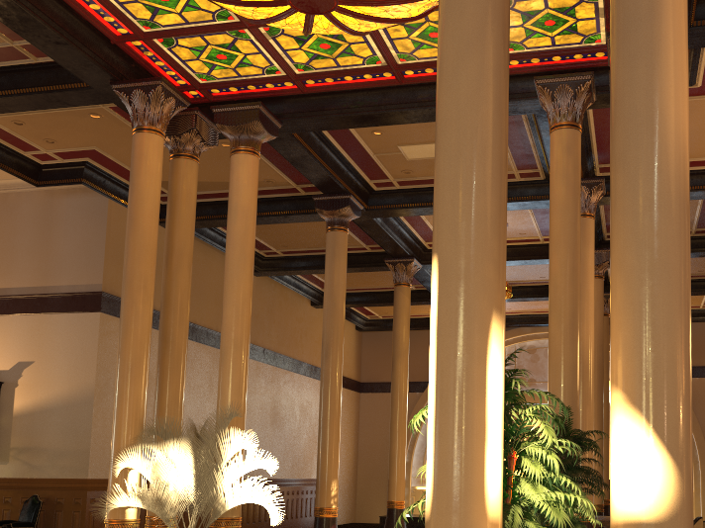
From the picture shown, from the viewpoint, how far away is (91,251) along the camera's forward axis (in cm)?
1471

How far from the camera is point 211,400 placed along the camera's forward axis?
1770cm

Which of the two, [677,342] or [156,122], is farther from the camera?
[156,122]

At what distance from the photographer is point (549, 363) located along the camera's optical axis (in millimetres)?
9248

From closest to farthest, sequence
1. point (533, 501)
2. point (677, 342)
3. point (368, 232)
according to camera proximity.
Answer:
point (677, 342), point (533, 501), point (368, 232)

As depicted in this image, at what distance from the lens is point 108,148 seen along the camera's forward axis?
533 inches

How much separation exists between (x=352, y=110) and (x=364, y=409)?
1683cm

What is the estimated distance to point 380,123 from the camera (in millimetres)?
11325

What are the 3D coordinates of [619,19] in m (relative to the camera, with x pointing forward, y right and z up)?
(3.99, 1.21, 1.11)

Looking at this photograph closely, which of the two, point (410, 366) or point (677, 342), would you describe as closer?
point (677, 342)

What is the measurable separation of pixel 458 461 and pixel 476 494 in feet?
0.55

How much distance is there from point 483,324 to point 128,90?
7.76 metres

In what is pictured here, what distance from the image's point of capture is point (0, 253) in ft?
50.1

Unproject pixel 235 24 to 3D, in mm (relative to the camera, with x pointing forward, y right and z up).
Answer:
(9706, -1243, 2508)

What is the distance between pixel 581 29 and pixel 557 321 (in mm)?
3129

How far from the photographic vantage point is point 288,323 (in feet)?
71.2

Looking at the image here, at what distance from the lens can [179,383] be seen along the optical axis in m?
10.6

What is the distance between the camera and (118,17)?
31.7ft

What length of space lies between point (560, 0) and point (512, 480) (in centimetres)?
601

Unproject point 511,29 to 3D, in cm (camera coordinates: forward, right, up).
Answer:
(946, 168, 250)

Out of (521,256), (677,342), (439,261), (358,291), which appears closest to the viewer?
(677,342)

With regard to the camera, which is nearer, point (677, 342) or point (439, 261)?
point (677, 342)

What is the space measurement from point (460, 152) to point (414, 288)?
1805 cm
